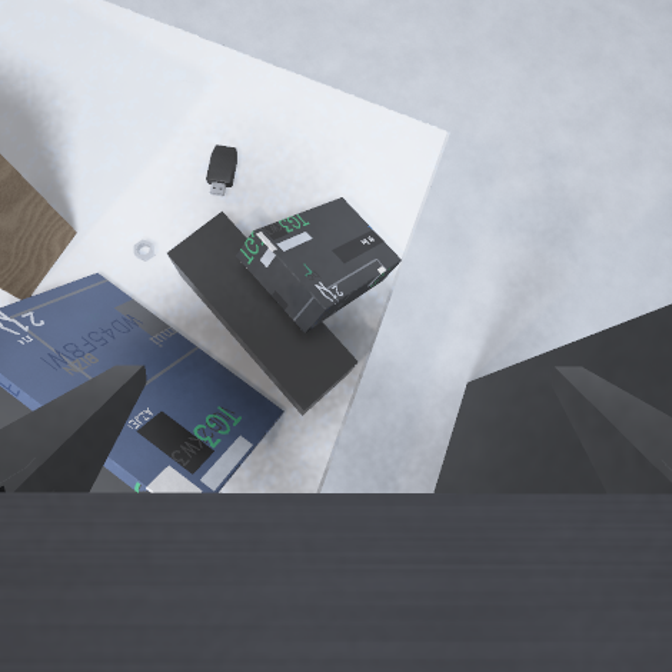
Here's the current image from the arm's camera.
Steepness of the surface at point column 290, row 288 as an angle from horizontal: 51 deg
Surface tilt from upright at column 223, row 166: 90 deg
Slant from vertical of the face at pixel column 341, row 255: 51 deg
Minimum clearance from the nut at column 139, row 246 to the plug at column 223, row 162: 4cm
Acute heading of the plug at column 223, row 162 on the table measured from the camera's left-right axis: 82 deg
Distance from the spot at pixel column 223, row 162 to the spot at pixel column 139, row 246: 7cm
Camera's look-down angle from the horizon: 78 deg
